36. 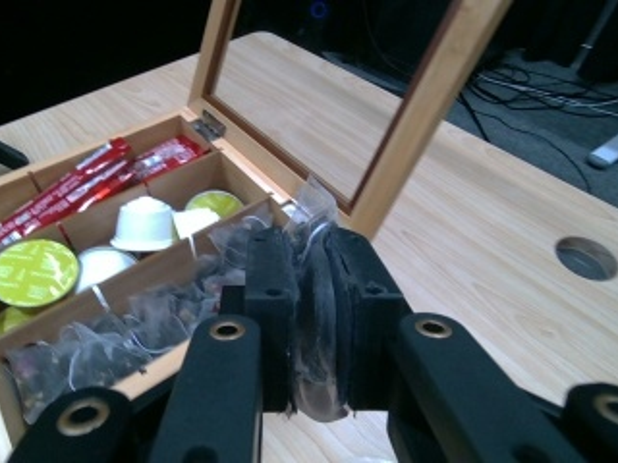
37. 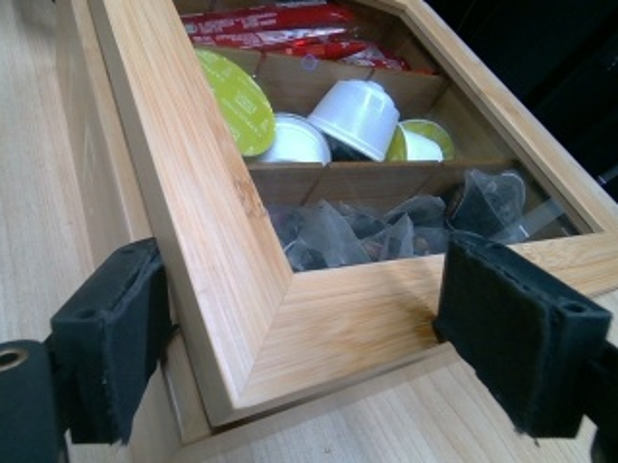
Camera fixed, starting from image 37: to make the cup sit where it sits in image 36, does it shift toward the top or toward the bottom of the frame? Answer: Toward the bottom.
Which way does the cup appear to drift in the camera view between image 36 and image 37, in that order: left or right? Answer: Right.
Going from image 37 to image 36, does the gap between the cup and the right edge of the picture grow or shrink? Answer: Grow.
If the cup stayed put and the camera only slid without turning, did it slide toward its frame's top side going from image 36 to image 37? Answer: No.
